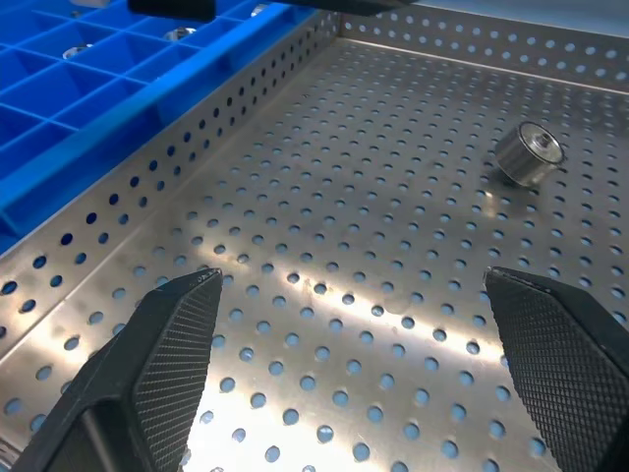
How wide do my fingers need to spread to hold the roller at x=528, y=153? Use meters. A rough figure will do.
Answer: Approx. 0.04 meters
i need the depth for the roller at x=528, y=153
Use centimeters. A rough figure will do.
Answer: Approx. 26 centimeters
